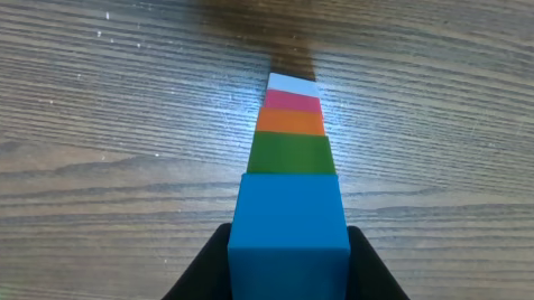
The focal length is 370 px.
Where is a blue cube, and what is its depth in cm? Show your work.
Position in the image: (289, 247)
Endpoints: (228, 246), (349, 248)
Apparent span = √((349 - 228)² + (248 - 246)²) = 121 px
Actual span ≈ 2.7 cm
Depth = focal length · actual span / apparent span = 370 · 2.7 / 121 = 8.3 cm
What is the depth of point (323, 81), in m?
0.20
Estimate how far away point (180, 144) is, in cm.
21.6
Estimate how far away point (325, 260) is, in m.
0.08
